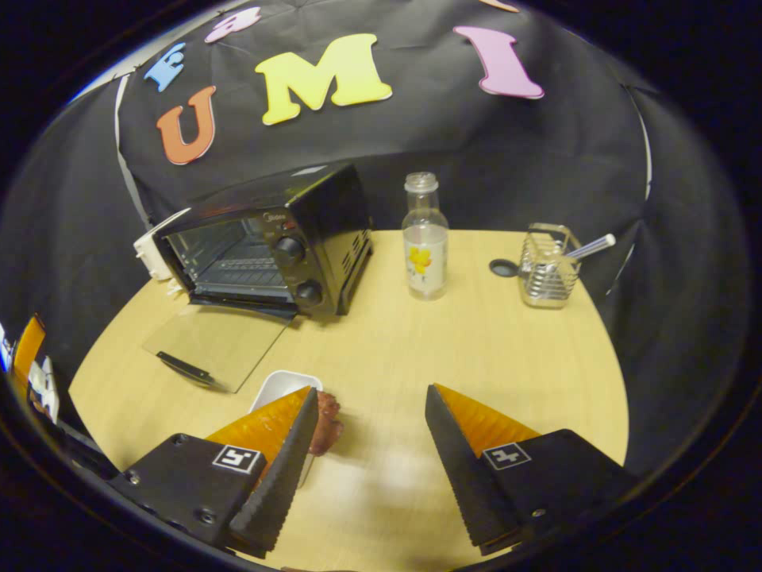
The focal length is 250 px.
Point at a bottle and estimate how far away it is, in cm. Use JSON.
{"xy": [425, 225], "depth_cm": 29.8}
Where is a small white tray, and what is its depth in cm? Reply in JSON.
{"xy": [285, 382], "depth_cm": 25.0}
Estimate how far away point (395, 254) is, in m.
0.483
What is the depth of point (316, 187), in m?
0.291
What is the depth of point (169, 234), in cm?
34.5
